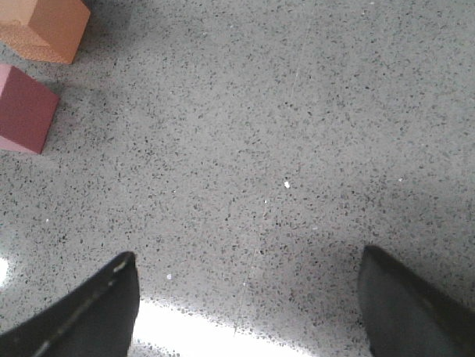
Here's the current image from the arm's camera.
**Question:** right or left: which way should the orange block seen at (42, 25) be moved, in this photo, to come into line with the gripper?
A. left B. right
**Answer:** B.

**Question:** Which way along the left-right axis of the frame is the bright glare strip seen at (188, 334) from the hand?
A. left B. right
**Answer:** A.

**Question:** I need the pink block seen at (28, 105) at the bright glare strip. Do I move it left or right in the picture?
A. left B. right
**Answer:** B.

